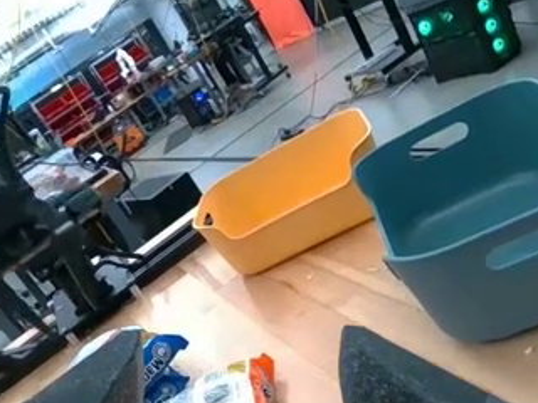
### If the hand keeps moving straight where it points, how far until the fingertips are level with the teal bin at (495, 271) in cm?
17.3

### To get my fingers lined up with the teal bin at (495, 271), which way and how far do I move sideways in cm? Count right as positive.
15.2

